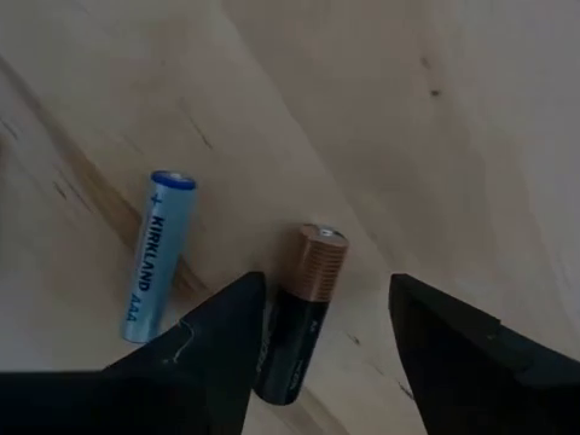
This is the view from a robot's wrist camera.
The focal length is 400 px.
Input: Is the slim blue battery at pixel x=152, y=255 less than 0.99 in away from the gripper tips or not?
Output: No.
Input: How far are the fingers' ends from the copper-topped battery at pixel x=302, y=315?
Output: 0.6 in.
